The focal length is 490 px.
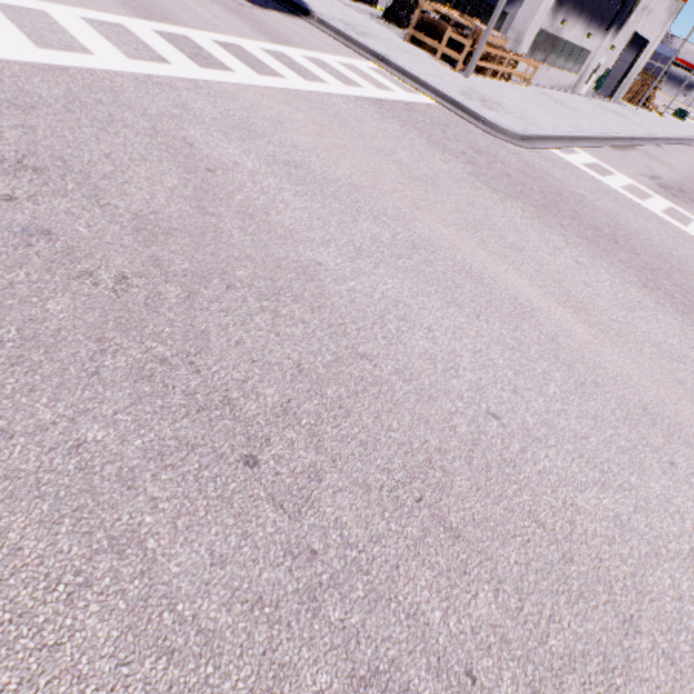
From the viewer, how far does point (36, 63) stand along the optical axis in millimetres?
6649

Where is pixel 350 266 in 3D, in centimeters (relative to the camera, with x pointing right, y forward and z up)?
(4, 579, 97)

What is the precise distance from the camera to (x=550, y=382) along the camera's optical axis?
5562 mm

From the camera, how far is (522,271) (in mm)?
7515

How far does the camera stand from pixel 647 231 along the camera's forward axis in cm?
1211

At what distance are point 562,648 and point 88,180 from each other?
585 centimetres

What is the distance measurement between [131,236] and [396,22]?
961 inches

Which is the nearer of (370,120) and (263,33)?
(370,120)

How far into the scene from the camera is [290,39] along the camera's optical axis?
44.4ft

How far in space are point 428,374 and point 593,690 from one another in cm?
259

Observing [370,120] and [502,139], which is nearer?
[370,120]

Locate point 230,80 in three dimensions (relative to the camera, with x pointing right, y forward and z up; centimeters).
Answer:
(-223, 906, 510)

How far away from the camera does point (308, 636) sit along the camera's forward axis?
2.85 m

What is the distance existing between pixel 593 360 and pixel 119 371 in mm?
5487

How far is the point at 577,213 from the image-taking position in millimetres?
11057

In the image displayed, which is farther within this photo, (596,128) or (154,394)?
(596,128)

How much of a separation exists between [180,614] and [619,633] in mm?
2973

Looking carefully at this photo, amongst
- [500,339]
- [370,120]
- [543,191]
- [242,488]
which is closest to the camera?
[242,488]

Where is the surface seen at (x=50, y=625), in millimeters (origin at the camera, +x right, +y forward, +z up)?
(-1417, 2471, -1318)

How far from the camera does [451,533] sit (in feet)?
12.0

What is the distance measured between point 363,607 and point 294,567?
0.47 m

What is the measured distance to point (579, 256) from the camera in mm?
8963

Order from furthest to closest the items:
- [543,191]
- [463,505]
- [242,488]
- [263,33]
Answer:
[263,33] → [543,191] → [463,505] → [242,488]
